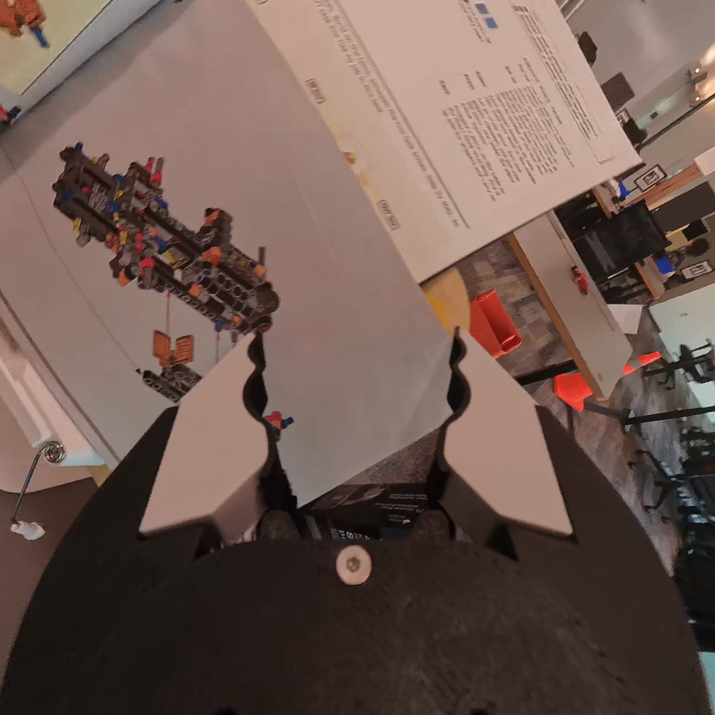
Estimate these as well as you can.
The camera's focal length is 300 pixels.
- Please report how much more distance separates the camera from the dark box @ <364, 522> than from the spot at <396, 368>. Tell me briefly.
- It's 8.0 cm deeper.
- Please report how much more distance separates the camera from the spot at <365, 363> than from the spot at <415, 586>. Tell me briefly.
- It's 10.3 cm deeper.
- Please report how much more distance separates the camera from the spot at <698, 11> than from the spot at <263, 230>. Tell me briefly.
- It's 379.2 cm deeper.
